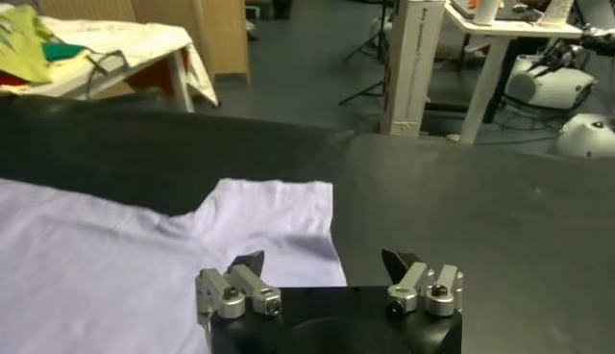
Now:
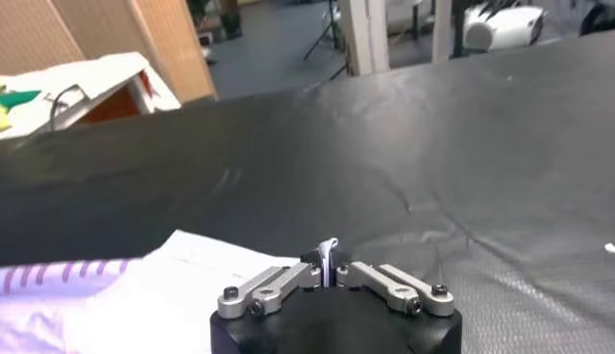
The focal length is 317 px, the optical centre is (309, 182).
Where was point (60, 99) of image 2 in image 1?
[101, 63]
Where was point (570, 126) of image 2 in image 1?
[585, 271]
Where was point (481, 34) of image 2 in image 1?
[526, 85]
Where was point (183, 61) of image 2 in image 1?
[225, 31]
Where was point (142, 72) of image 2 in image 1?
[184, 49]
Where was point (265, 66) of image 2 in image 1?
[304, 58]
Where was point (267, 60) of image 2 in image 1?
[308, 51]
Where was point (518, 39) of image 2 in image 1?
[561, 100]
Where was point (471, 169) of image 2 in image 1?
[477, 291]
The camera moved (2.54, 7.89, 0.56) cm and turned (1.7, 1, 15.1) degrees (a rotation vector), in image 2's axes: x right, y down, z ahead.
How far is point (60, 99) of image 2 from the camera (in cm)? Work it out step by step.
In image 1: (101, 63)
Lens distortion: small
Corrected for the turn = (101, 63) rotated by (-1.7, -1, -15.1) degrees = (72, 131)
Shift in y = 131 - 99 = 32 px
Pixels from centre = 131 - 182 = -51 px
Depth = (focal length * move down - pixels from centre * move ahead) / shift = (317 * 7.89 - (-51) * 0.56) / 32 = (2501.13 - (-28.56)) / 32 = 2529.69 / 32 = 79.1 cm
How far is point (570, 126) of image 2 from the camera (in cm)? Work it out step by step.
In image 1: (585, 271)
Lens distortion: small
Corrected for the turn = (585, 271) rotated by (-1.7, -1, -15.1) degrees = (592, 206)
Shift in y = 206 - 126 = 80 px
Pixels from centre = 206 - 182 = 24 px
Depth = (focal length * move down - pixels from centre * move ahead) / shift = (317 * 7.89 - 24 * 0.56) / 80 = (2501.13 - 13.44) / 80 = 2487.69 / 80 = 31.1 cm
